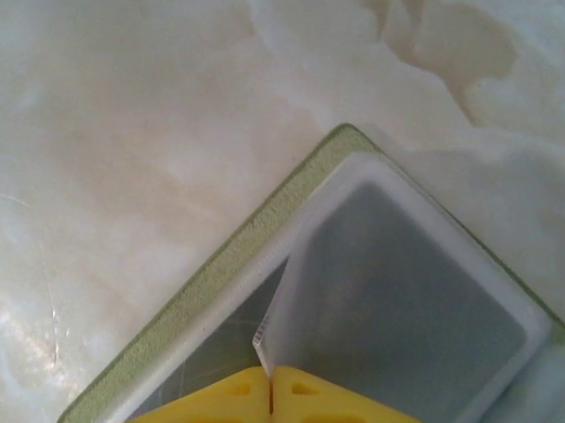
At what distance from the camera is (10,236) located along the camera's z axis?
0.103 m

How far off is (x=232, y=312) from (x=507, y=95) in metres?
0.094

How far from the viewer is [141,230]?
0.106 metres

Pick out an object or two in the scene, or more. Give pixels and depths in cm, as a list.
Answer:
- thin silver-grey rectangular sheet (395, 302): 10.9 cm
- thin olive-green card holder (206, 290): 10.6 cm

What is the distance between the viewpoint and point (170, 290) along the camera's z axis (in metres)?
0.105

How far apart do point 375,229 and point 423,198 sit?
0.015 metres

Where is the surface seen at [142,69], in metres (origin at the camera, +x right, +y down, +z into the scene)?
(-0.037, -0.037, 0.111)

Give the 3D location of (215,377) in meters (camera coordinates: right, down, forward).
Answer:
(-0.017, 0.041, 0.103)

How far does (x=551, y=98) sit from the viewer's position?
0.120 m

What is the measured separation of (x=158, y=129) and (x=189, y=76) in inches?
0.65

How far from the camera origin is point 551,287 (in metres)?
0.114

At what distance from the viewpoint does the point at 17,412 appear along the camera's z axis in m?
0.098

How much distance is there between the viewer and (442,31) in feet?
0.393

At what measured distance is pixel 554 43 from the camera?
0.122 metres

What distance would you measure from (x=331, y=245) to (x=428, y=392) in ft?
0.147
